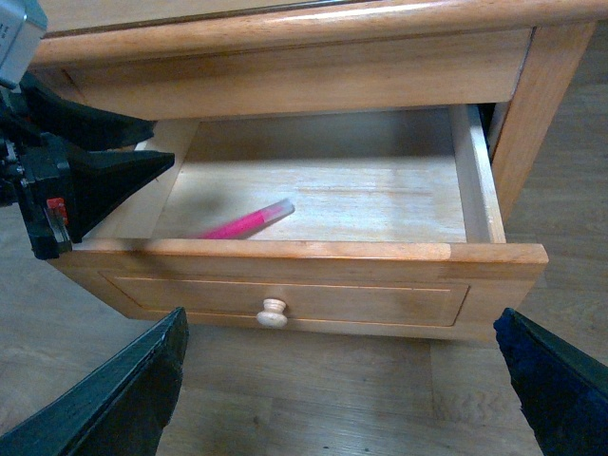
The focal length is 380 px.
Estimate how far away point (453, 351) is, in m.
0.565
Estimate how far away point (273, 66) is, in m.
0.294
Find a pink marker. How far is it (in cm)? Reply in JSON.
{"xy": [262, 218], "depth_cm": 38.7}
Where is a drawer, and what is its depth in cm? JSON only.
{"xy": [391, 247], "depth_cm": 23.3}
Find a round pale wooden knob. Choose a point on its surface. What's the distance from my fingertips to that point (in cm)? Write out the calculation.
Where the fingertips would meet: pixel (334, 317), depth ≈ 10.0 cm
Round pale wooden knob: pixel (271, 317), depth ≈ 28.7 cm
Ahead = object depth - fingertip depth = 28.7 - 10.0 = 18.7 cm
Right of the fingertips ≈ -3.3 cm
Down from the fingertips ≈ 4.2 cm
Total distance = √(ahead² + right² + down²) = √(18.7² + (-3.3)² + 4.2²) = 19.4 cm
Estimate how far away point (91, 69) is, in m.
0.315
